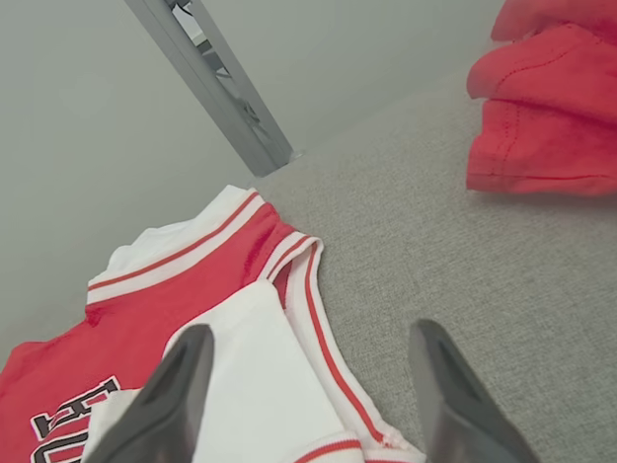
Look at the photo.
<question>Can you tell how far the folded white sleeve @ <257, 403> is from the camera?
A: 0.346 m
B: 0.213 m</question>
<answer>B: 0.213 m</answer>
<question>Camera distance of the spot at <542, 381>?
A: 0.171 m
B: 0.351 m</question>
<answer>A: 0.171 m</answer>
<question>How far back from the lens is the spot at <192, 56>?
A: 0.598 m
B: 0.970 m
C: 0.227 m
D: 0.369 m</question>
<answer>A: 0.598 m</answer>
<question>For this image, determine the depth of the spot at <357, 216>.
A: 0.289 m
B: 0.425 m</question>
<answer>A: 0.289 m</answer>
